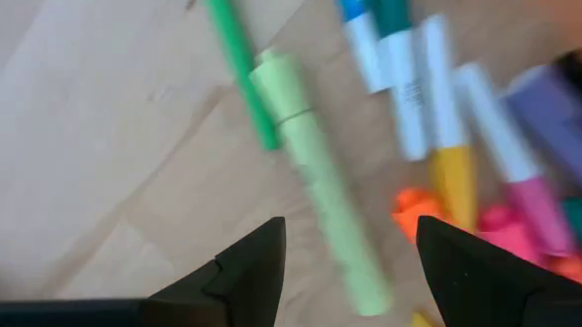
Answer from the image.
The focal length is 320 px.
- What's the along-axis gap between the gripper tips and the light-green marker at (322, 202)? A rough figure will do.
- 4 centimeters
